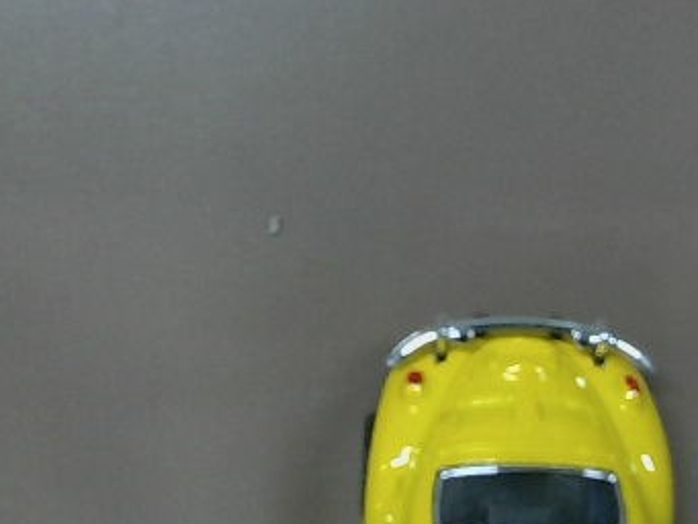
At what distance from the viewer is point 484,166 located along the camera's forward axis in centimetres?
15.8

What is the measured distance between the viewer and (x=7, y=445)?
168mm

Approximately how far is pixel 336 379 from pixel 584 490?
0.050m

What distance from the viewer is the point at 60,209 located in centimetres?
16.5

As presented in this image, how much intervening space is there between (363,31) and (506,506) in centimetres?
8.0

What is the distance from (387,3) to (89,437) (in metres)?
0.089

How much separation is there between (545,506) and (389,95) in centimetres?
7.2

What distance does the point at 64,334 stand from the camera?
0.544 ft

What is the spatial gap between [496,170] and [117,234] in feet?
0.211

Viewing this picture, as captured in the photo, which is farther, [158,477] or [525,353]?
[158,477]

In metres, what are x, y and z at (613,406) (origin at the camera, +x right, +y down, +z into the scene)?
(0.039, 0.021, 0.138)

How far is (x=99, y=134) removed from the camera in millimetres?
163

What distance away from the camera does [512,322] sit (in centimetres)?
15.7

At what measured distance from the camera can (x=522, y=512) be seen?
4.98 inches

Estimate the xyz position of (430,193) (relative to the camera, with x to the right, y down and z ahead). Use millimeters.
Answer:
(14, -11, 159)

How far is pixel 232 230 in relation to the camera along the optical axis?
162 mm

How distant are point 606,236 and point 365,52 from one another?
51mm

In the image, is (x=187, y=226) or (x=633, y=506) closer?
(x=633, y=506)

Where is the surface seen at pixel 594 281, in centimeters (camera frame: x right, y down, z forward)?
(4.1, 0.3, 15.8)

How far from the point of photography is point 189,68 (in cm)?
16.1
